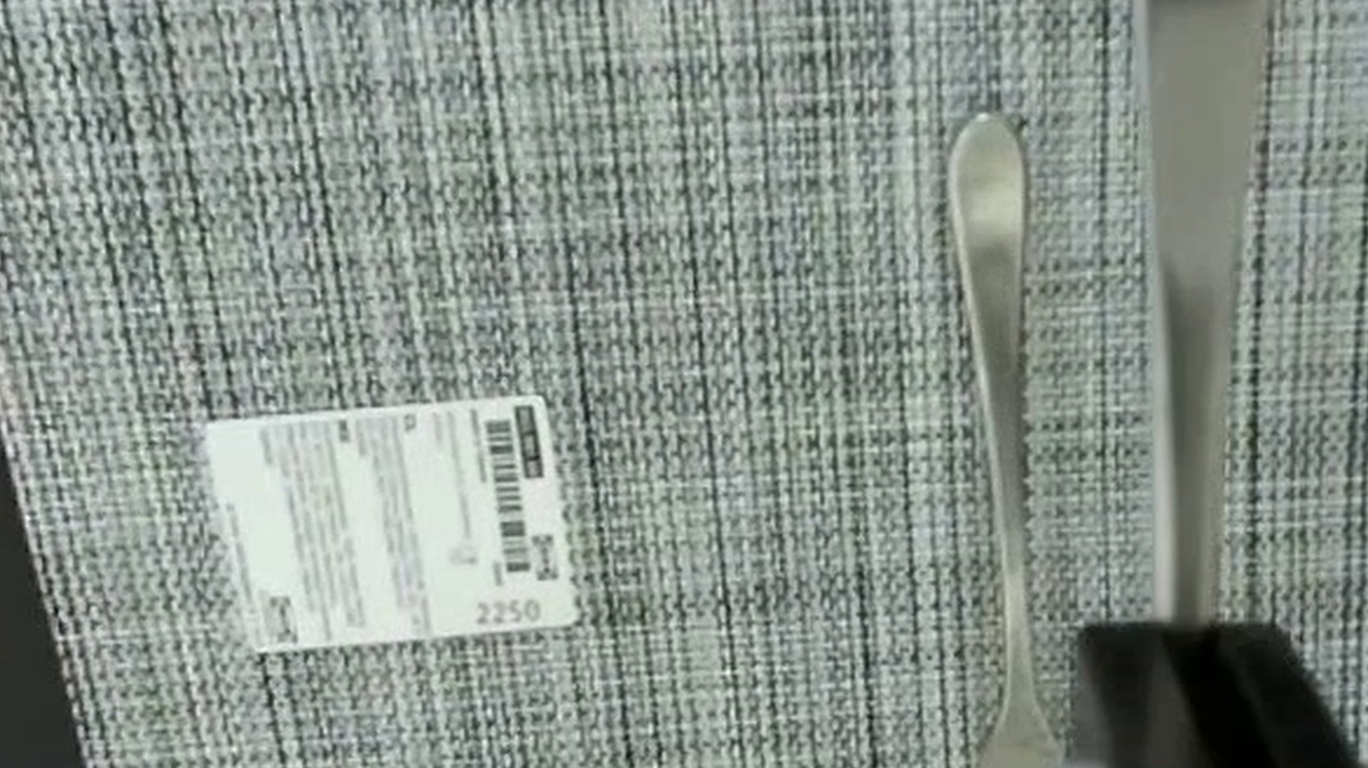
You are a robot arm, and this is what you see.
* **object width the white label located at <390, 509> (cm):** 6.0
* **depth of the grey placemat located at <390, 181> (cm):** 29.4
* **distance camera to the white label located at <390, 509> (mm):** 314
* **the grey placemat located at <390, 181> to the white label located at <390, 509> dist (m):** 0.059
